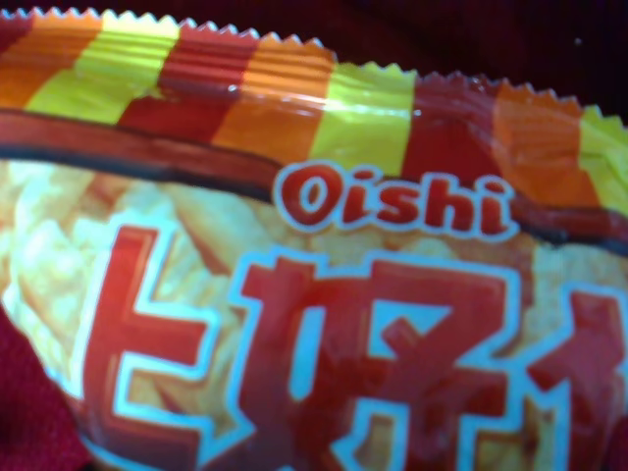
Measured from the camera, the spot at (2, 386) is 0.144 metres away.
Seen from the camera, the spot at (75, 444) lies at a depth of 0.154 metres.
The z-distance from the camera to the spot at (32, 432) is 0.151 metres.
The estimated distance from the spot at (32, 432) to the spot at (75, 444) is 0.011 metres.
